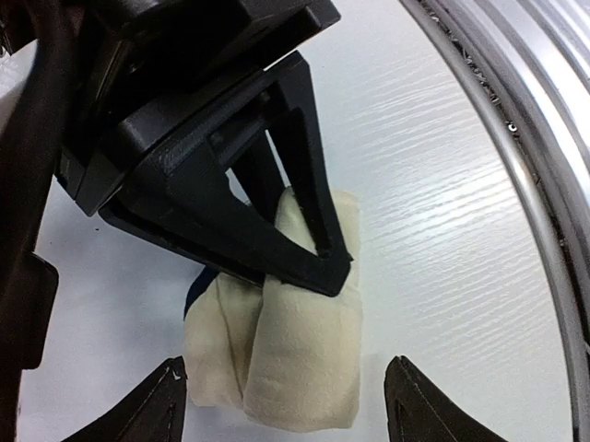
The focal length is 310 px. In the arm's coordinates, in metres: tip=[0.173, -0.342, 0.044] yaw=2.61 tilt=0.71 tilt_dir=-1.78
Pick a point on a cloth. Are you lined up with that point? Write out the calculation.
Cloth: at (273, 352)
Where the gripper would land, going straight down: (287, 375)
Offset right in the image ≈ -0.005 m
Offset up in the image ≈ 0.009 m
Image right, in the arm's axes = (cos(yaw), sin(yaw)) = (cos(2.61), sin(2.61)) = (-0.862, 0.507)
Image up, in the arm's axes = (-sin(yaw), cos(yaw)) = (-0.507, -0.862)
Move = offset right × image right + offset up × image up = -0.005 × (-0.862, 0.507) + 0.009 × (-0.507, -0.862) = (0.000, -0.010) m
Goal = tip + move = (0.173, -0.342) + (0.000, -0.010) = (0.173, -0.352) m
Distance to move = √(0.000² + (-0.010)²) = 0.010 m
Lined up (within 0.02 m)? 0.010 < 0.02, so yes
